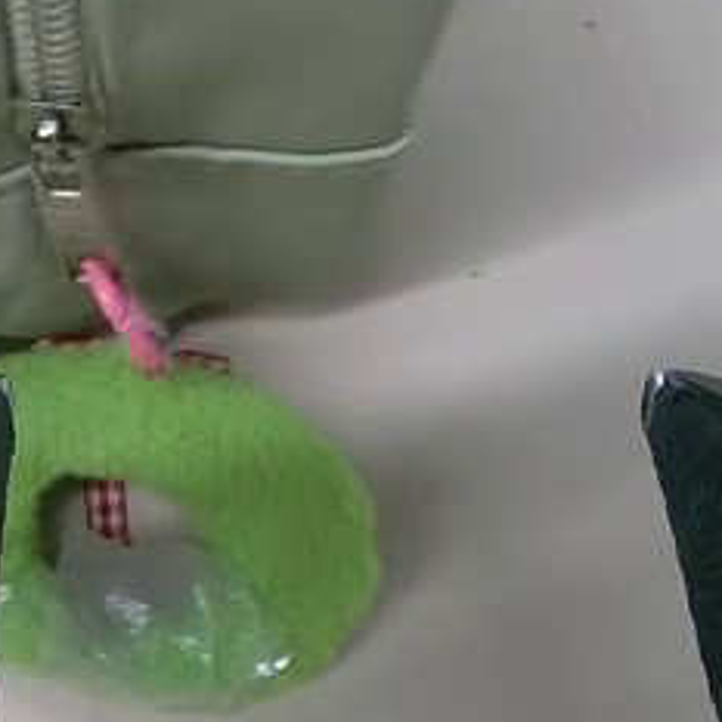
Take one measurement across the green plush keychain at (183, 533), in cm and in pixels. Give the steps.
Actual size ≈ 4.7 cm
Edges: (173, 369), (194, 706)
Size in the image = sqrt((194 - 173)^2 + (706 - 369)^2) = 338 px
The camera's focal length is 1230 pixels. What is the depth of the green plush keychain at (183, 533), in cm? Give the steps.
Depth = focal length * actual size / size in the image = 1230 * 4.7 / 338 = 17.1 cm
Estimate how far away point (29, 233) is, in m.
0.16
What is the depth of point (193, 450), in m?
0.17
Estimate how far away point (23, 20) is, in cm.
13.3
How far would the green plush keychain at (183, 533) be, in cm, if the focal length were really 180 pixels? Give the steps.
Depth = focal length * actual size / size in the image = 180 * 4.7 / 338 = 2.5 cm
